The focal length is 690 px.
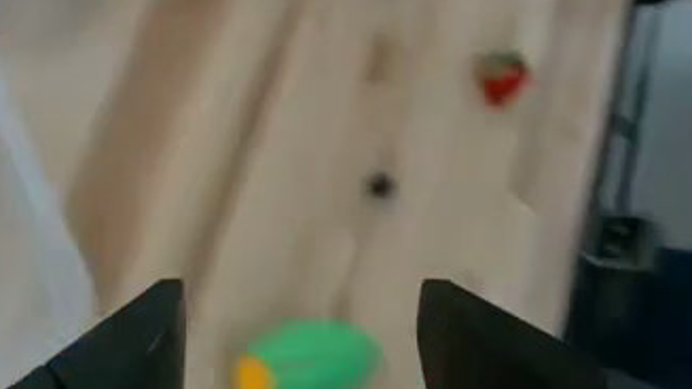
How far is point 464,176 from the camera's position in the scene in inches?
19.88

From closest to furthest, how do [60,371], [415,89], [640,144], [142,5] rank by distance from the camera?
[60,371] → [142,5] → [415,89] → [640,144]

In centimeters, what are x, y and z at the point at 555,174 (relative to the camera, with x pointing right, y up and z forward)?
(16.6, 1.6, 58.1)

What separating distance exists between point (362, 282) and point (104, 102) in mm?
197

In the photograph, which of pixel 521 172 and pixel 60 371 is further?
pixel 521 172

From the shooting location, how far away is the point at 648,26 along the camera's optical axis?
2.83 m

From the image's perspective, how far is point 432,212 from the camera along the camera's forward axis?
1.577 ft

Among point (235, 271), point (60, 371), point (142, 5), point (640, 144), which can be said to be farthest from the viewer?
point (640, 144)

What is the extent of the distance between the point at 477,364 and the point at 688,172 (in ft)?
10.53

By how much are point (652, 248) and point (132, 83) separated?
0.42 m

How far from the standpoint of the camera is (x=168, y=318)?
3.44 inches

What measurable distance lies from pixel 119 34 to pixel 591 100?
0.43 metres

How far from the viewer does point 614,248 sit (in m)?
0.57

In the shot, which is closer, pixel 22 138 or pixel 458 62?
pixel 22 138

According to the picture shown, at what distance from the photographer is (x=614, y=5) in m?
0.66

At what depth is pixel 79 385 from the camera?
2.60 inches

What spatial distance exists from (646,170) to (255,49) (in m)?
2.65

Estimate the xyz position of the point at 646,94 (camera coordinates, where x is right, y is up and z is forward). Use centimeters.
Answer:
(113.3, 38.4, 279.0)

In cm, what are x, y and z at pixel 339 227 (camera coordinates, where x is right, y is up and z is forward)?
(-0.5, -2.0, 42.3)

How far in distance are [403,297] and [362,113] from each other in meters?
0.12

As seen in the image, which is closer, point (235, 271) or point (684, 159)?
point (235, 271)

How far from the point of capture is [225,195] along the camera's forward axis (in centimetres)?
36.8

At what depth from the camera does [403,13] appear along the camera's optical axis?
1.539 feet
